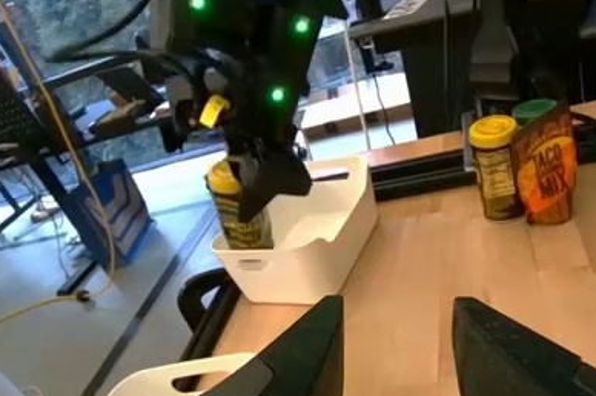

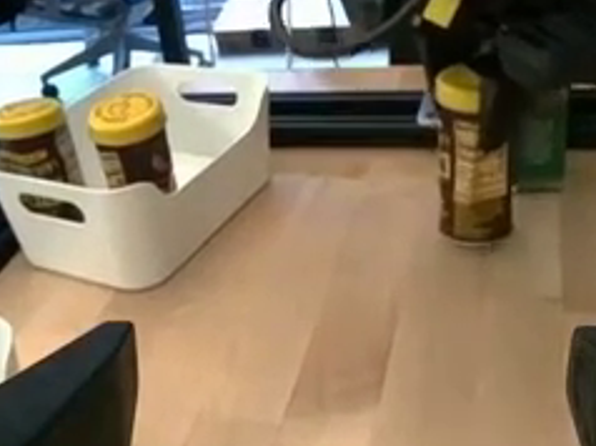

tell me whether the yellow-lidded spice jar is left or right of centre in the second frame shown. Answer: Left
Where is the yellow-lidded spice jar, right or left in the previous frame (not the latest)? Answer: Right
